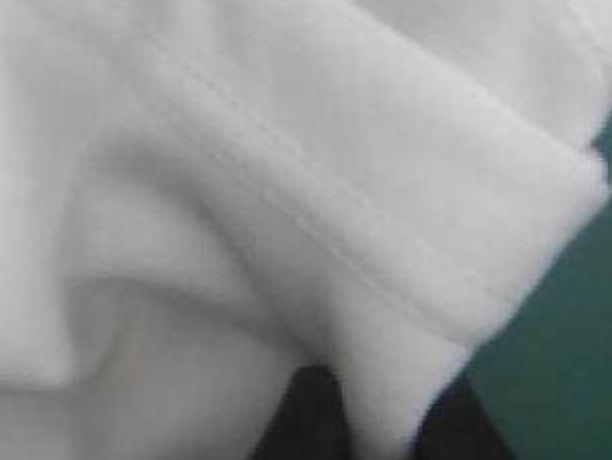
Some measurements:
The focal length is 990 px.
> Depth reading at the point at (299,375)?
116 mm
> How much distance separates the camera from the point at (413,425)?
105 mm
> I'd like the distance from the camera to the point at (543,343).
238 mm
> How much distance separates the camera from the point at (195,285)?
142 mm
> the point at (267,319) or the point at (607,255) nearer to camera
the point at (267,319)
